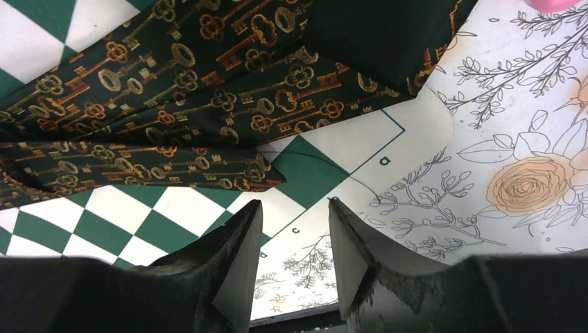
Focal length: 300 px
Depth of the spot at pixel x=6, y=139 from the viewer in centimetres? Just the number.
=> 16.8
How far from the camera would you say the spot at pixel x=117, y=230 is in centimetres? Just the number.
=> 21.8
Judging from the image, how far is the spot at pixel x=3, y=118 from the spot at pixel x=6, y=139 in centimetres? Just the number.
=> 1.9
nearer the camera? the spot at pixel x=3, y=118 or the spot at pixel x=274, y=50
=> spot at pixel x=274, y=50
